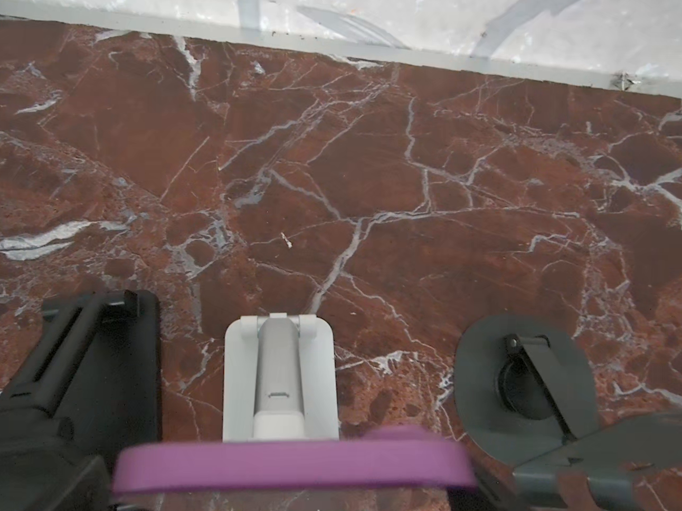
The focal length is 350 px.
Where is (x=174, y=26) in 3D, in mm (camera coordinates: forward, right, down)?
(298, -145, -186)

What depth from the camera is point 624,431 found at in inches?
5.50

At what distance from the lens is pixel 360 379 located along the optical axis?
218 millimetres

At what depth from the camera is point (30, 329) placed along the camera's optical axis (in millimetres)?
193

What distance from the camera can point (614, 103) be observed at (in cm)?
32.0

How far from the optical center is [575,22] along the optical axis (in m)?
0.322

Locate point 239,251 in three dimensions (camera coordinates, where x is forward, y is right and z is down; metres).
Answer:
(0.233, -0.070, -0.002)

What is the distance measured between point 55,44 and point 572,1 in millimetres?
407

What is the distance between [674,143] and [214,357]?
1.183ft

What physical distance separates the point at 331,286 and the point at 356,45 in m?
0.209

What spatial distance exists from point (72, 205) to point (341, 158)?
0.196 metres

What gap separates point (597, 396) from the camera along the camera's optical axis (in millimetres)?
238

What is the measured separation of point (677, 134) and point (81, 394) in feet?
1.465

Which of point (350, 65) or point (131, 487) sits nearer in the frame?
point (131, 487)

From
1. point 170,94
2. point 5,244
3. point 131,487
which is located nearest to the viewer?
point 131,487

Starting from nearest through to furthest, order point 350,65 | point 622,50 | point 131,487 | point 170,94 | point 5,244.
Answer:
point 131,487 < point 5,244 < point 170,94 < point 350,65 < point 622,50

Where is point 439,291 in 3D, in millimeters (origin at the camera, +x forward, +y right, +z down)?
(245, 61, 23)

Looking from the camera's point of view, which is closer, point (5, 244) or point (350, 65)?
point (5, 244)

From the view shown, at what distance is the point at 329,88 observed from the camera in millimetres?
289

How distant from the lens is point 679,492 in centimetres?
22.6

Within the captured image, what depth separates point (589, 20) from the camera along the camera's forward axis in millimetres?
321

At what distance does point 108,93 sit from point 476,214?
0.953 ft

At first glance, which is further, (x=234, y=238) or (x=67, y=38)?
(x=67, y=38)
